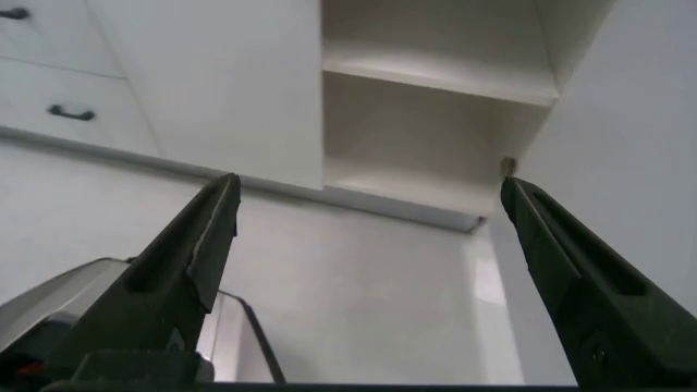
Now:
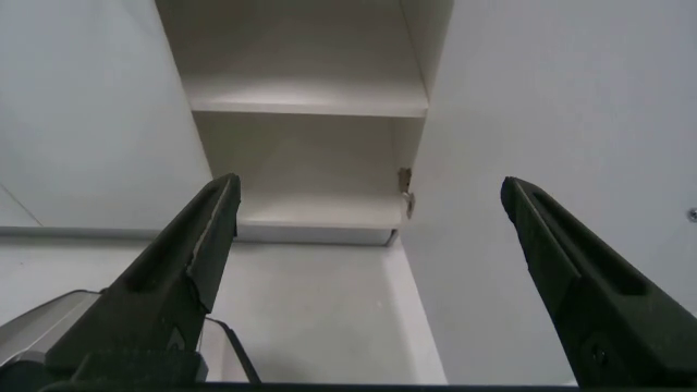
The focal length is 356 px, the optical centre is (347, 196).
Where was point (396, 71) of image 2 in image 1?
[524, 57]
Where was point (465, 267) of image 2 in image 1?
hidden
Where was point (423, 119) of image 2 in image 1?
[548, 109]
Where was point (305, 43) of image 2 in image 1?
[431, 19]
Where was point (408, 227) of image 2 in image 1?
[501, 217]
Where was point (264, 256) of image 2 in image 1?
[348, 221]
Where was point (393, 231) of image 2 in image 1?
[481, 219]
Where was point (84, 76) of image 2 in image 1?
[241, 27]
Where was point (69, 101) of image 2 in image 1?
[221, 48]
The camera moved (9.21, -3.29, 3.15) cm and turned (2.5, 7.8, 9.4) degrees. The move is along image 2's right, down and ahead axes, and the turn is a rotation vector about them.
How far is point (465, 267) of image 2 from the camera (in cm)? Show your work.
Same point in image 1: hidden, so can't triangulate
Depth by eye ≈ 46.0 cm
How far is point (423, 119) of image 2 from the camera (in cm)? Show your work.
Same point in image 1: (548, 109)
Lens distortion: small
Without the rotation = (548, 109) rotated by (-2.5, -7.8, -9.4) degrees = (473, 104)
Parallax in x = 473 - 423 = 50 px
Pixels from centre = 473 - 347 = 126 px
Depth = (focal length · move right - pixels from centre · move ahead) / parallax = (356 · 9.21 - 126 · 3.15) / 50 = (3278.76 - 396.9) / 50 = 2881.86 / 50 = 57.6 cm
